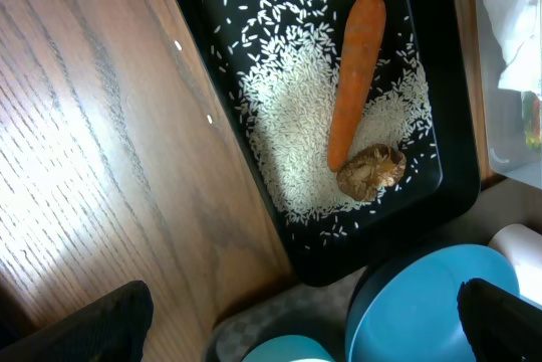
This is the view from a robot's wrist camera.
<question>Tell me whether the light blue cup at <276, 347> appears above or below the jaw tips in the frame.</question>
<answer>Below.</answer>
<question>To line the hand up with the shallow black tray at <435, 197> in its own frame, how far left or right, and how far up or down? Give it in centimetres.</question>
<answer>Right: 13.0 cm, down: 8.7 cm.</answer>
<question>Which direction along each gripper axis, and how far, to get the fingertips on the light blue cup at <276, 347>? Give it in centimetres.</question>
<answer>Left: 2.8 cm, down: 19.8 cm, forward: 13.2 cm.</answer>
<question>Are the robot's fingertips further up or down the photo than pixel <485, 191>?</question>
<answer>Down.</answer>
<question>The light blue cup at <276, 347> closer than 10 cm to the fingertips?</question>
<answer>No.</answer>
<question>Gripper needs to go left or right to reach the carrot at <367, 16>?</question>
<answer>Right.</answer>
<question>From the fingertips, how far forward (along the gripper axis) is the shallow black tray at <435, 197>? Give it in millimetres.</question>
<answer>Approx. 218 mm.</answer>
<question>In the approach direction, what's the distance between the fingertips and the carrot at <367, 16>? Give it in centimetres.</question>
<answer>Approx. 19.2 cm.</answer>
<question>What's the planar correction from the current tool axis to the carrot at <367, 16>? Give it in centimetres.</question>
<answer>Right: 4.4 cm, up: 7.6 cm.</answer>
